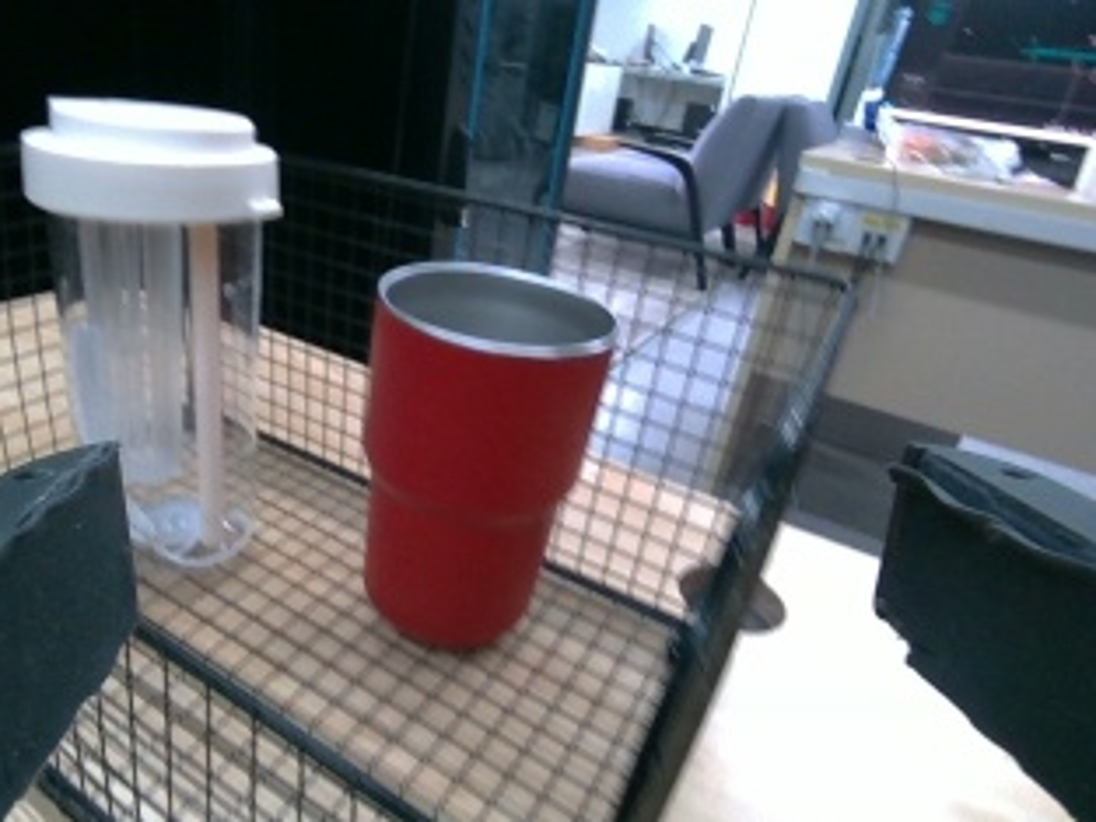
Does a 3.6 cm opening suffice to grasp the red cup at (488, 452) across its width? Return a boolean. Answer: False
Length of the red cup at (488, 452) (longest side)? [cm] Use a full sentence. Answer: The length of the red cup at (488, 452) is about 14.8 cm.
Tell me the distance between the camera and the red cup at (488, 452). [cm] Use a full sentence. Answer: In this image, the depth of the red cup at (488, 452) is roughly 24.5 cm.
